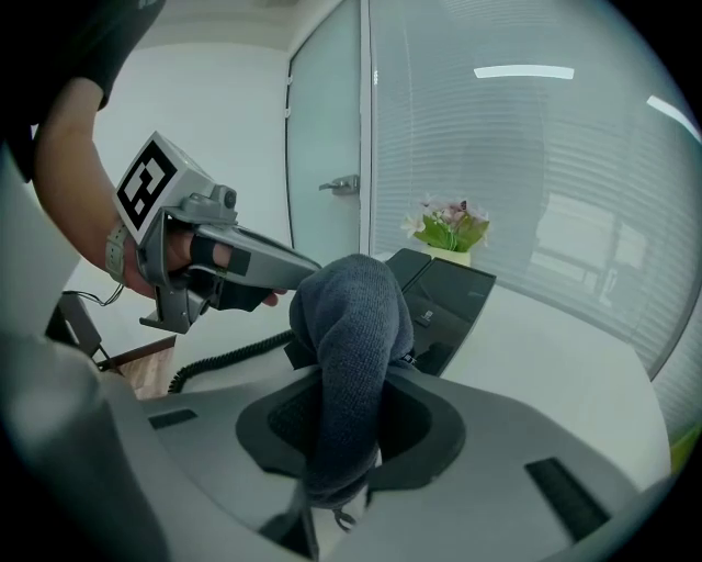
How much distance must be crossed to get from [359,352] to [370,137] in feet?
2.357

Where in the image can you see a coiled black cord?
(225, 357)

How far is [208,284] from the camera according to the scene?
0.432 feet

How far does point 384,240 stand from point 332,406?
2.064 feet

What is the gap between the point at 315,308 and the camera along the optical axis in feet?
0.340

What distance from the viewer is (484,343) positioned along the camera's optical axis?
19.7cm

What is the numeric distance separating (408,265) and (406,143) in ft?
1.671

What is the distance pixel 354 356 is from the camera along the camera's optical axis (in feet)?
0.241

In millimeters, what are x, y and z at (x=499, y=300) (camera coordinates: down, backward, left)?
(45, -292, -324)

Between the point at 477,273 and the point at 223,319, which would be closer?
the point at 477,273

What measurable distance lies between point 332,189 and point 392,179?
30.2 cm

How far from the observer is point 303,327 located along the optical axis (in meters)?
0.110

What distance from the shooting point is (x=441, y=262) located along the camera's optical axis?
17.8 centimetres

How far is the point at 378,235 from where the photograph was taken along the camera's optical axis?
65.6cm

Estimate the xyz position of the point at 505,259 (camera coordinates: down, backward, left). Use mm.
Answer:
(-53, -338, -397)

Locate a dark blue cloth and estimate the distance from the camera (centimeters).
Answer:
[352, 328], 7.9 centimeters

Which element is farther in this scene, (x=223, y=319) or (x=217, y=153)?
(x=217, y=153)

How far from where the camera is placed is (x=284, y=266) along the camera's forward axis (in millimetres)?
129

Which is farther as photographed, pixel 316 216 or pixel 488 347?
pixel 316 216
